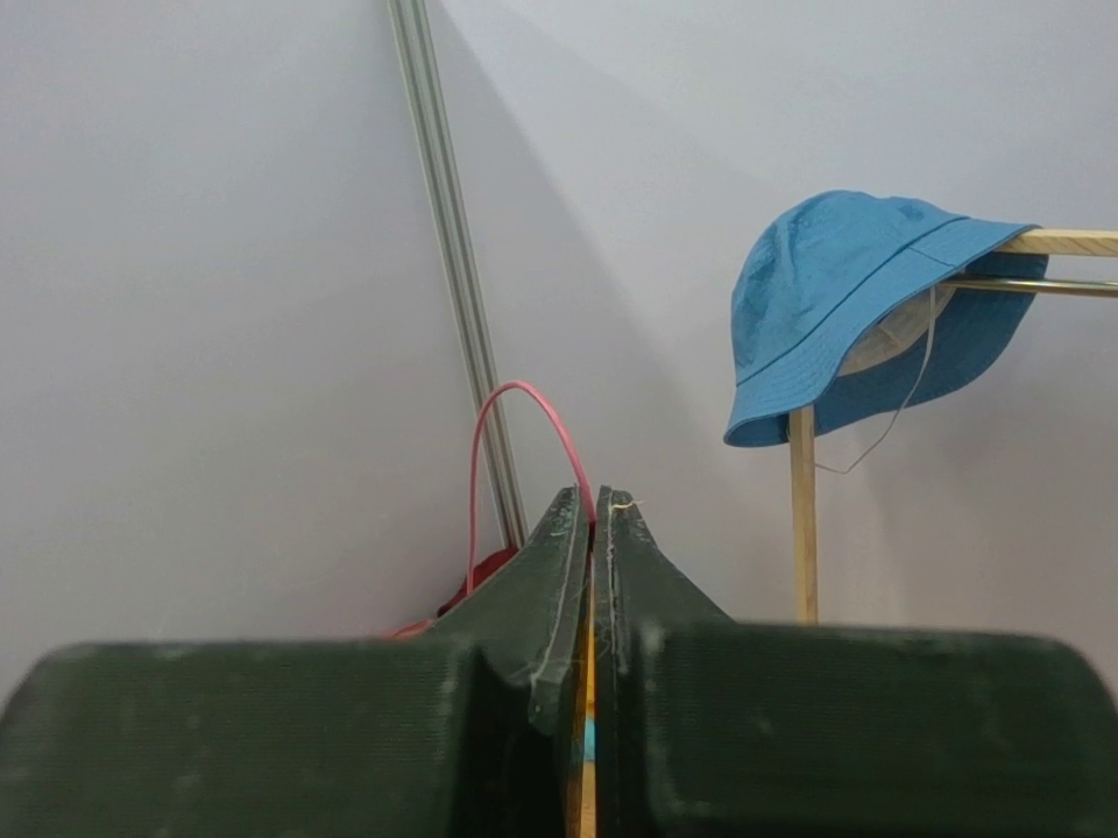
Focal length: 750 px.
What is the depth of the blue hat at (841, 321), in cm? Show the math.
True size: about 20.8 cm
Endpoints: (731, 315), (1013, 331)
Size in the image = sqrt((1013 - 731)^2 + (331 - 315)^2) = 282 px
Depth = focal length * true size / size in the image = 750 * 20.8 / 282 = 55.3 cm
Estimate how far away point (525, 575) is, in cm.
9.7
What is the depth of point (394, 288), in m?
1.01
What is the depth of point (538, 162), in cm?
92.9
